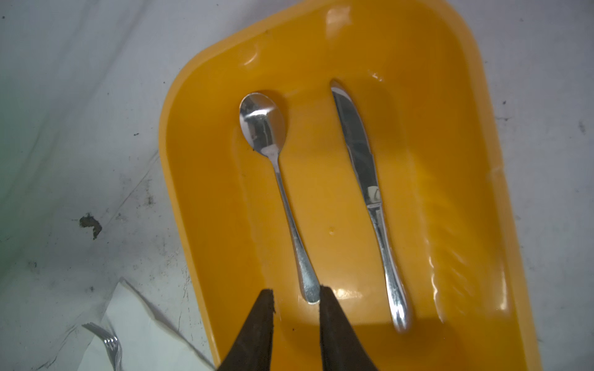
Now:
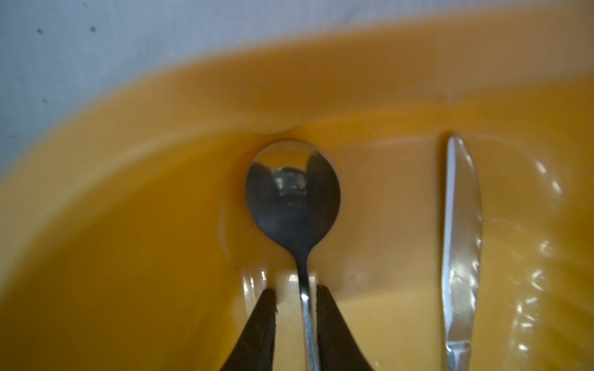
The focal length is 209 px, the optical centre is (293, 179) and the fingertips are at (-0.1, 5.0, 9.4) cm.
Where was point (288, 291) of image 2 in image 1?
[272, 182]
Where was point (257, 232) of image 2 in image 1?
[252, 150]
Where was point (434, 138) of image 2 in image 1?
[329, 85]
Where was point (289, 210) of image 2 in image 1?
[266, 133]
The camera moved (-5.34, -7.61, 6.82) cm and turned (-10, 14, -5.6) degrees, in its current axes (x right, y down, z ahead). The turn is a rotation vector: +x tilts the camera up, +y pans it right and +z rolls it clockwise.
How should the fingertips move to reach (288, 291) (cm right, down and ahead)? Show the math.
Same point in image 1: (272, 182)
Lens distortion: small
Corrected for the turn = (272, 182) rotated by (10, -14, 5.6) degrees = (219, 139)
Shift in y = 139 - 291 = -152 px
Pixels from centre = 139 - 179 = -40 px
Depth = (focal length * move down - pixels from centre * move ahead) / shift = (209 * (-7.61) - (-40) * 6.82) / (-152) = (-1590.49 - (-272.8)) / (-152) = -1317.69 / (-152) = 8.7 cm
Right of the camera ~ -0.2 cm
Down from the camera ~ 4.4 cm
Offset = (right, down, depth) - fingertips = (-0.2, 4.4, 8.7) - (-0.1, 5.0, 9.4) = (-0.1, -0.6, -0.7) cm
Between the fingers? yes
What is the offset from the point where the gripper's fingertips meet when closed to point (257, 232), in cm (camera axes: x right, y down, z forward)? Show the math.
Same point in image 1: (252, 150)
Lens distortion: small
Corrected for the turn = (252, 150) rotated by (10, -14, 5.6) degrees = (197, 100)
Shift in y = 100 - 232 = -132 px
Pixels from centre = 100 - 179 = -79 px
Depth = (focal length * move down - pixels from centre * move ahead) / shift = (209 * (-7.61) - (-79) * 6.82) / (-132) = (-1590.49 - (-538.78)) / (-132) = -1051.71 / (-132) = 8.0 cm
Right of the camera = (x - centre x) * depth / focal length = (257 - 293) * 8.0 / 209 = -1.4 cm
Down from the camera = (y - centre y) * depth / focal length = (232 - 179) * 8.0 / 209 = 2.0 cm
Offset = (right, down, depth) - fingertips = (-1.4, 2.0, 8.0) - (-0.1, 5.0, 9.4) = (-1.3, -3.0, -1.4) cm
Between the fingers? no
